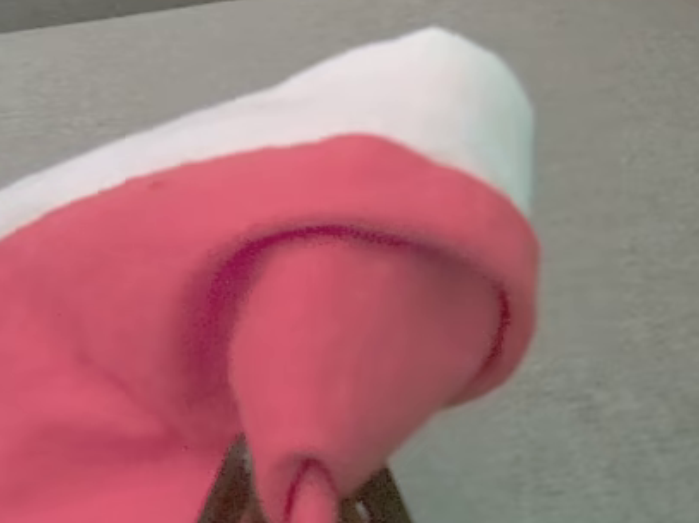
**Question:** Which one's nearer, the spot at pixel (687, 119) or the spot at pixel (686, 441)?
**Answer:** The spot at pixel (686, 441)

**Question:** Range to the spot at pixel (72, 127)?
**Answer:** 11.0 in

**Question:** Say which is more distant from the camera: the spot at pixel (349, 26) or the spot at pixel (66, 136).
**Answer:** The spot at pixel (349, 26)

**Question:** Roughly how far is the spot at pixel (349, 26) from the spot at pixel (680, 93) in the actual scene?
**Answer:** 4.6 in

**Question:** What distance separates the spot at pixel (613, 174) from the camera?
**Answer:** 10.8 in

